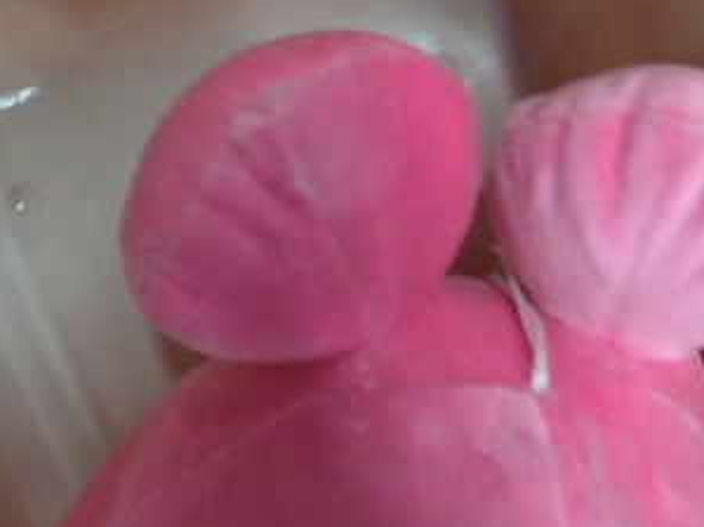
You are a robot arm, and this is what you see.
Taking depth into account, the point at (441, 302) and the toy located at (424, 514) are 4.1 cm apart.
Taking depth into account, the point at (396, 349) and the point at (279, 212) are 3.3 cm apart.
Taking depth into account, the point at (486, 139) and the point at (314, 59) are 9.5 cm apart.
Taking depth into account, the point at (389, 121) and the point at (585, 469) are 6.8 cm apart.
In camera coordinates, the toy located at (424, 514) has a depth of 15.0 cm.
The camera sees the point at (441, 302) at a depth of 17.1 cm.
